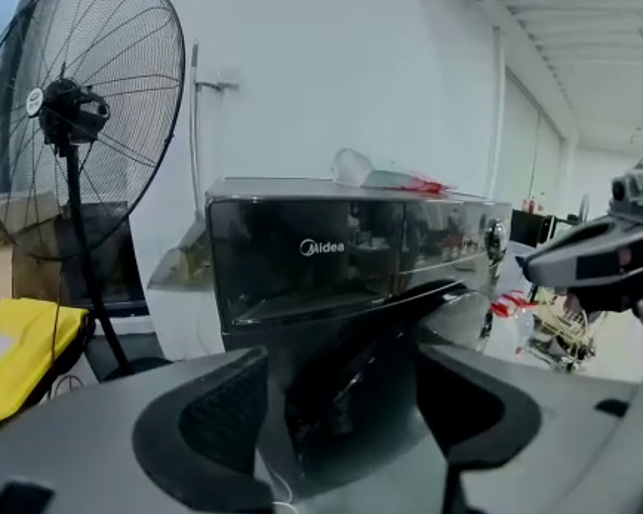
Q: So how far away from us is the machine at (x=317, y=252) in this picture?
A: 8.8 in
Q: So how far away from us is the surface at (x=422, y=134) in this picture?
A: 43.7 in
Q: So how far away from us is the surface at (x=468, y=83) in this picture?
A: 44.0 in
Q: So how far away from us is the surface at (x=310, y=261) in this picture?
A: 8.8 in
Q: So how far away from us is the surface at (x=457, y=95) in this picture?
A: 43.7 in
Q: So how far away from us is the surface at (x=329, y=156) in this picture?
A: 37.4 in
